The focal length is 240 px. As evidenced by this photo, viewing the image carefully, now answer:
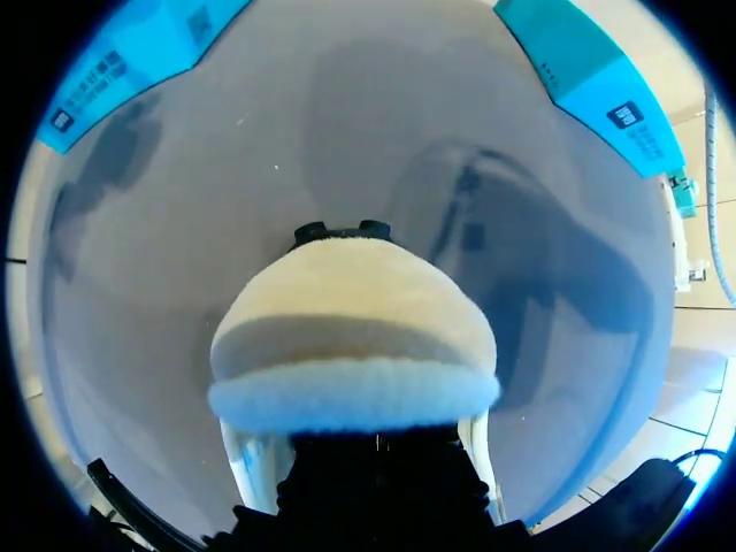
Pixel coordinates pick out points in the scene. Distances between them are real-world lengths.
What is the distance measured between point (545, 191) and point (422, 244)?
134mm

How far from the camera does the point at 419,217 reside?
0.477 feet

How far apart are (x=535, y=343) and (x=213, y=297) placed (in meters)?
0.234

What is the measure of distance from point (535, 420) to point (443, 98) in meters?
0.295

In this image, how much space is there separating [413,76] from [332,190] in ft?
0.426

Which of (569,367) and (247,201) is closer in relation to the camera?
(247,201)

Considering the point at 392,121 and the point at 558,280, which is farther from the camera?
the point at 558,280

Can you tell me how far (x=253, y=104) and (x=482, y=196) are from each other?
18.4 centimetres

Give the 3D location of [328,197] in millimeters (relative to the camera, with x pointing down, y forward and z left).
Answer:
(-51, 135, 33)

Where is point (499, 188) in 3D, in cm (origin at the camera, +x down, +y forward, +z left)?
(-7.1, 15.8, -8.7)

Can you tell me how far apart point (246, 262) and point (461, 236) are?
13.5 cm

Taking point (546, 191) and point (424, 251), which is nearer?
point (424, 251)

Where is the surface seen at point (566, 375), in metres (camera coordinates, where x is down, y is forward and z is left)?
(0.091, 0.175, -0.178)

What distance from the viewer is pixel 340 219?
0.137 metres

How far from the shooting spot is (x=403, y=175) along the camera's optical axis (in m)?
0.144

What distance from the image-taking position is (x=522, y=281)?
6.34 inches

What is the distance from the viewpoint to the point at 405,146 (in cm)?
14.4

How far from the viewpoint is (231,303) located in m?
0.124

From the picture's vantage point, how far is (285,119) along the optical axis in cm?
12.9

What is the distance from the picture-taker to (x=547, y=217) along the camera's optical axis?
16.8 centimetres

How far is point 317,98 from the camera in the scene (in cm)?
13.3
